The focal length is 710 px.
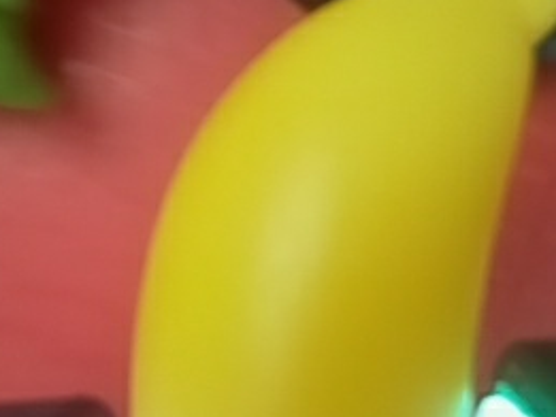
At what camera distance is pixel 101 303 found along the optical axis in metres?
0.109

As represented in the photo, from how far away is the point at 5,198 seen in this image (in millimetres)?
108

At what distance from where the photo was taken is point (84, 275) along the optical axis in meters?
0.108

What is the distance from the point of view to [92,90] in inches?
4.20

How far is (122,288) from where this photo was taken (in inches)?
4.27

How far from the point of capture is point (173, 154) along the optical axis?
4.23 inches

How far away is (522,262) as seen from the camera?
0.352 feet

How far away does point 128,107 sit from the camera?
107mm
